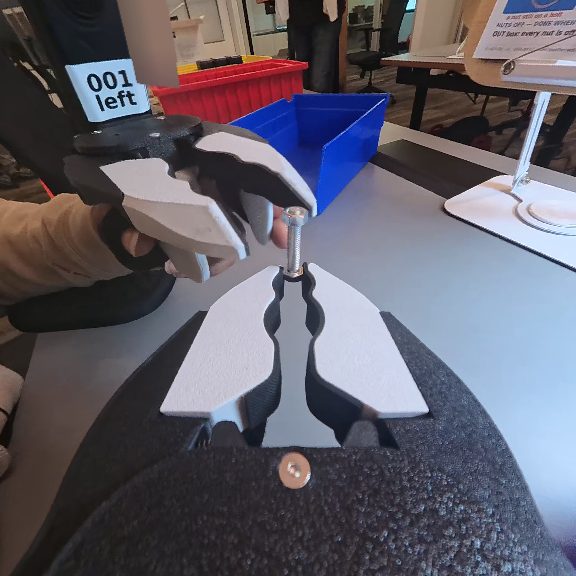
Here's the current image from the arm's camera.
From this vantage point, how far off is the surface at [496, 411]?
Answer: ~19.1 centimetres
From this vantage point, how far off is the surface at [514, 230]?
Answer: ~32.1 centimetres
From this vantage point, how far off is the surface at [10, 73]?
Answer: ~90.8 centimetres
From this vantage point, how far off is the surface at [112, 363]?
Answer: ~26.1 centimetres
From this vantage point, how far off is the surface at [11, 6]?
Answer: ~298.2 centimetres
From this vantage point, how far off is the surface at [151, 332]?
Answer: ~28.3 centimetres
